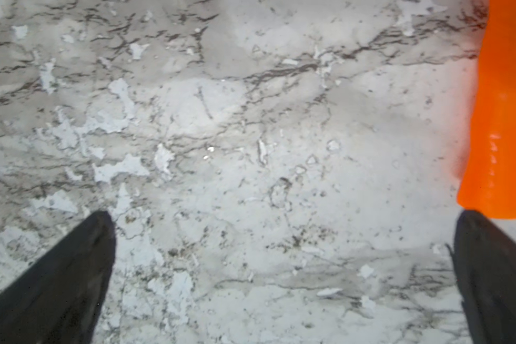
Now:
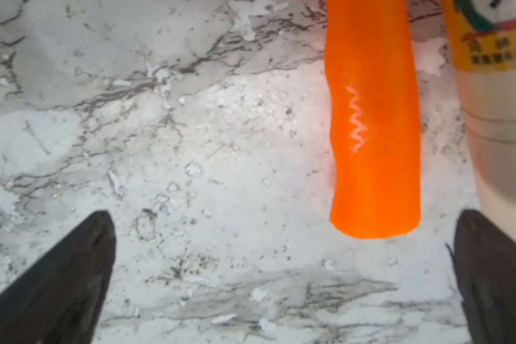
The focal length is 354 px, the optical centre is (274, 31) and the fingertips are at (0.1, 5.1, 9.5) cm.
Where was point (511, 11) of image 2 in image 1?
out of view
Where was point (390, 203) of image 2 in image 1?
out of view
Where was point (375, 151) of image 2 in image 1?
[510, 140]
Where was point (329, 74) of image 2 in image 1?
[479, 69]
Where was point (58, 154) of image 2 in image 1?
[219, 119]
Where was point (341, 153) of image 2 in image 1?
[476, 141]
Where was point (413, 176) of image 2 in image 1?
out of view
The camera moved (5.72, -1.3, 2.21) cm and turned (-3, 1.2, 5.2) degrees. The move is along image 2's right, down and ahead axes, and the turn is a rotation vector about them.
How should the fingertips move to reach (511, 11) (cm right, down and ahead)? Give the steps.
Match in image 1: out of view, so can't triangulate
Depth by eye ≈ 8.7 cm
Right of the camera = (x - centre x) * depth / focal length = (511 - 274) * 8.7 / 354 = 5.8 cm
Down from the camera = (y - centre y) * depth / focal length = (11 - 31) * 8.7 / 354 = -0.5 cm
Offset = (right, down, depth) - fingertips = (5.8, -0.5, 8.7) - (0.1, 5.1, 9.5) = (5.7, -5.6, -0.8) cm
Between the fingers? no
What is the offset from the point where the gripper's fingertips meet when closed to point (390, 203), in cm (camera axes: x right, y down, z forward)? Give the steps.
Match in image 1: out of view, so can't triangulate
Depth by eye ≈ 11.7 cm
Right of the camera ≈ 3.8 cm
Down from the camera ≈ 5.3 cm
Offset = (right, down, depth) - fingertips = (3.8, 5.3, 11.7) - (0.1, 5.1, 9.5) = (3.7, 0.2, 2.2) cm
Between the fingers? no
